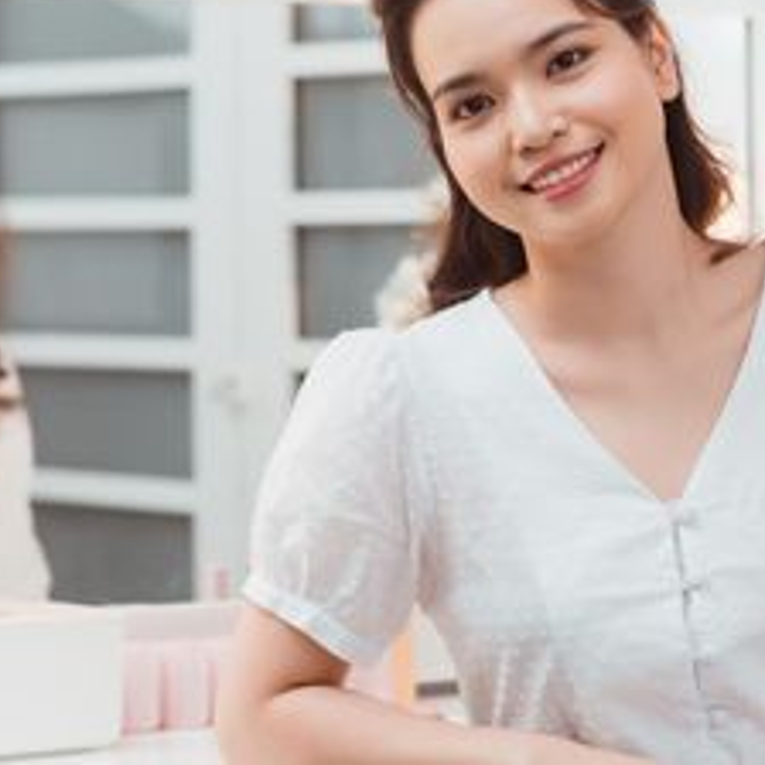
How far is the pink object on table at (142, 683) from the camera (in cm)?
262.5
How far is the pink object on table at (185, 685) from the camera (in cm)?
264.3
